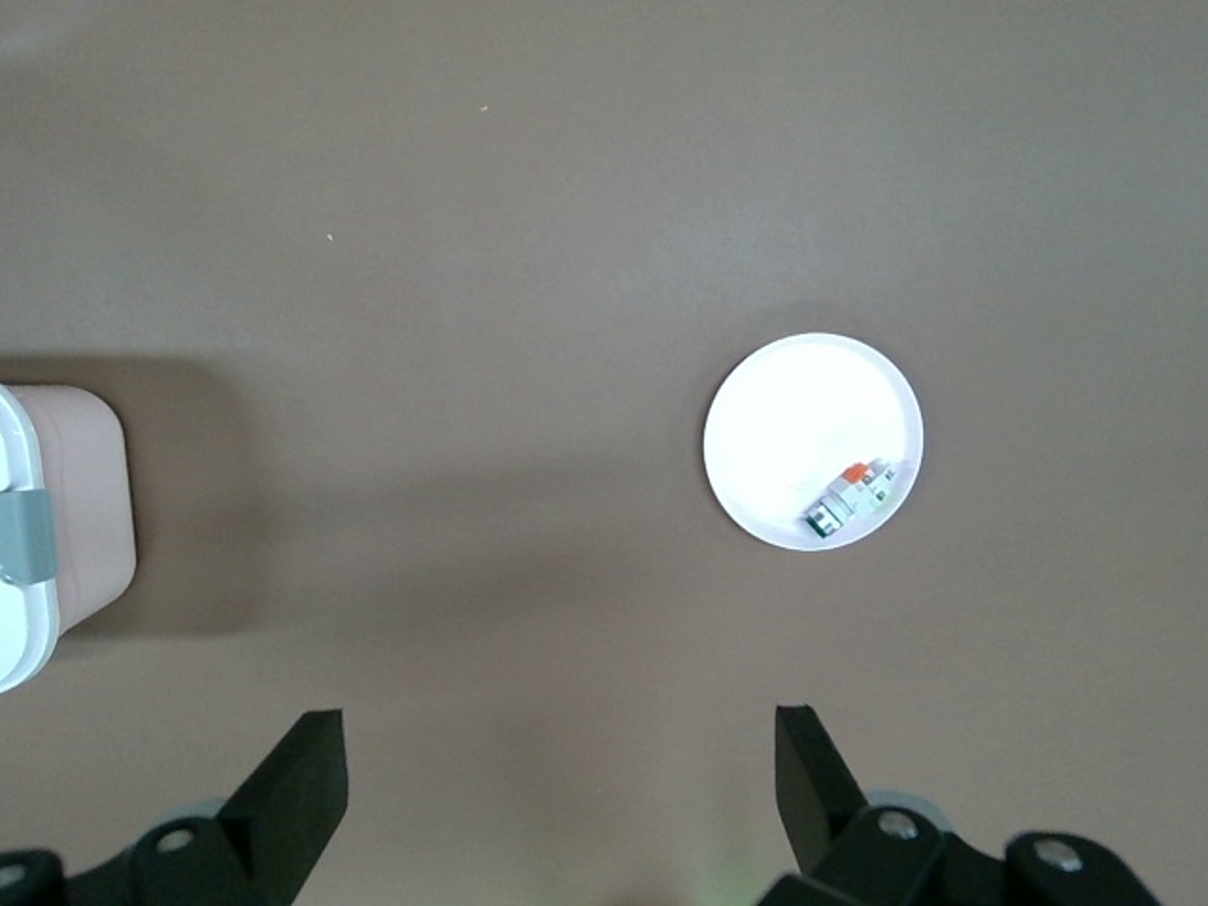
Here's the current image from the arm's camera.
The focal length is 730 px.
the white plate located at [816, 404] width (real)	7.3 in
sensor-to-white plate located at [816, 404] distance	24.5 in
